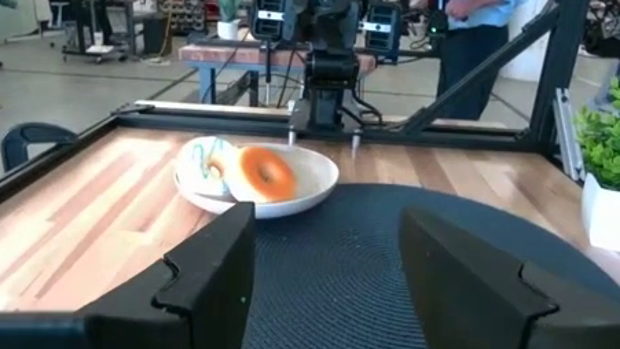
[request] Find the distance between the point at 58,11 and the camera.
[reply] 470.0 cm
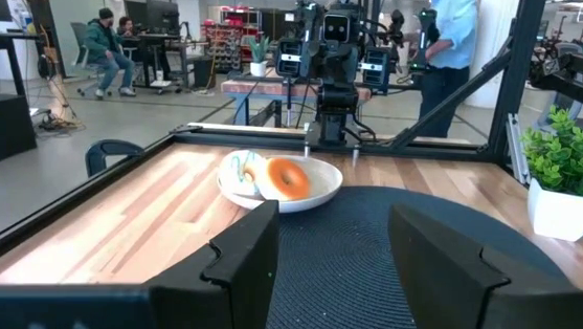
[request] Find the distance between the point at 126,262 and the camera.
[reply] 41.5 cm
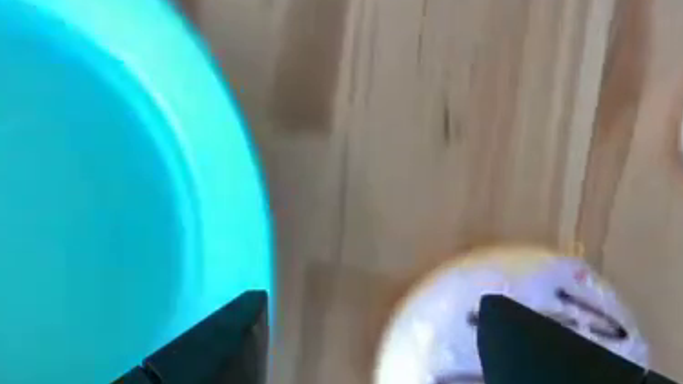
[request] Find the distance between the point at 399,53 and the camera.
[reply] 20.8 cm
